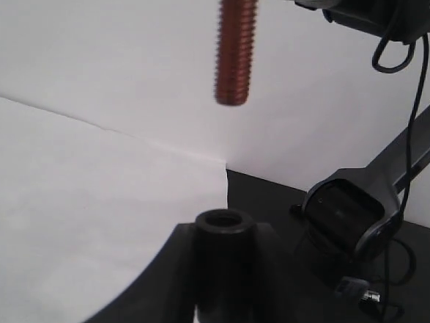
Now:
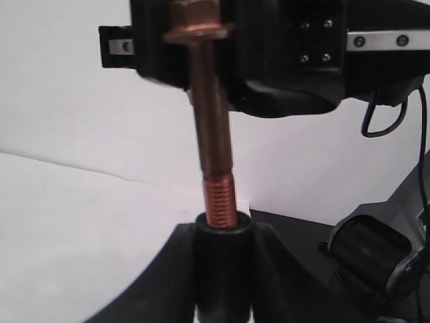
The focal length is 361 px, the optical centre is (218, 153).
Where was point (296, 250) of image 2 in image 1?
[268, 212]
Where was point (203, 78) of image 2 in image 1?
moved
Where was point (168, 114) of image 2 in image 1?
[149, 63]
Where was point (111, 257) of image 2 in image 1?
[81, 206]
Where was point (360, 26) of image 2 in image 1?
moved
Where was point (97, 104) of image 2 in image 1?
[72, 46]
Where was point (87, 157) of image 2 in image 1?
[59, 102]
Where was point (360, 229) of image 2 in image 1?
[336, 193]
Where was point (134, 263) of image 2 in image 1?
[105, 214]
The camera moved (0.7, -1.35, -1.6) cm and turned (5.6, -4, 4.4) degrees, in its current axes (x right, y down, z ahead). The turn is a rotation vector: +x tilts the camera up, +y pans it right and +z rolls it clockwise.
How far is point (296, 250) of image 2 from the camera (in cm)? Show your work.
In image 1: (268, 212)
Lens distortion: small
With the camera's turn undone = (268, 212) rotated by (-5.6, 4, -4.4) degrees = (301, 245)
Disparity in x = 301 - 296 = 5 px, too small to triangulate
Depth: about 65.7 cm
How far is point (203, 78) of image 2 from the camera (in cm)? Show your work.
In image 1: it moved, so can't triangulate
Depth: about 9.6 cm
